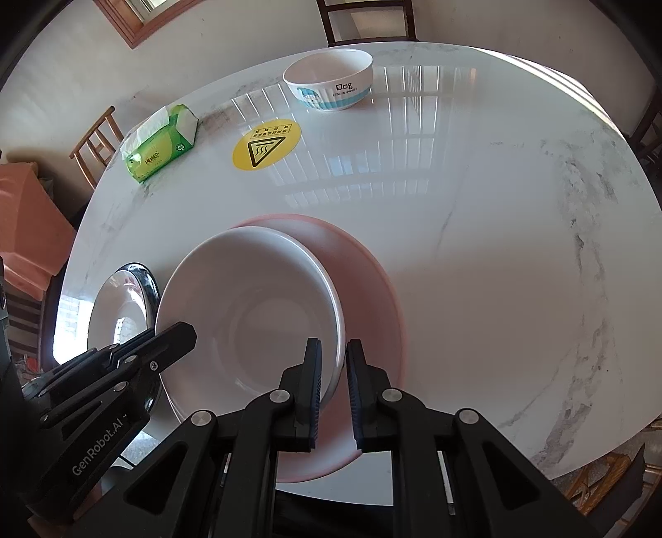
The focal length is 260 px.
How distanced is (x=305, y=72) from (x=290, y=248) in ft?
1.011

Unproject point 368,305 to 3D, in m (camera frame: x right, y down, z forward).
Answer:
(0.019, 0.012, 0.121)

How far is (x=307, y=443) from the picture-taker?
6.3cm

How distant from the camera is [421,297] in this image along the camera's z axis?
7.57 inches

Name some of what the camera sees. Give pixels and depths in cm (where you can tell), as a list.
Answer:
- green tissue pack [159,142]: 29.5 cm
- floral plate [120,306]: 24.8 cm
- wider pink plate [368,289]: 12.2 cm
- blue cartoon band [332,103]
- round yellow hot-surface sticker [267,142]: 29.0 cm
- white deep bowl [248,314]: 15.8 cm

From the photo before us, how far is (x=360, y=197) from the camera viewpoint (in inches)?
9.12

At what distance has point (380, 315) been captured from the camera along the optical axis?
118 millimetres

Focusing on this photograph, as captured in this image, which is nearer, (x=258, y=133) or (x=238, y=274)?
(x=238, y=274)

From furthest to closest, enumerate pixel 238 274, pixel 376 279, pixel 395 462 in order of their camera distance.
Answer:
pixel 238 274 > pixel 376 279 > pixel 395 462

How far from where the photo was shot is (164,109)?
10.75 inches

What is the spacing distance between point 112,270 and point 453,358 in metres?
0.474

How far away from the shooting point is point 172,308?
0.437ft

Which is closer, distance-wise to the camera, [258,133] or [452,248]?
[452,248]

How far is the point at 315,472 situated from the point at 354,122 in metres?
0.334

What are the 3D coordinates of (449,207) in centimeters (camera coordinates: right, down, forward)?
(10.9, -6.7, 20.8)

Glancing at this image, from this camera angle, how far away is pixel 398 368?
112 mm

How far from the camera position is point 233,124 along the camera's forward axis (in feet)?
1.077

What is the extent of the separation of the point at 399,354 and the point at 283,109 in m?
0.362
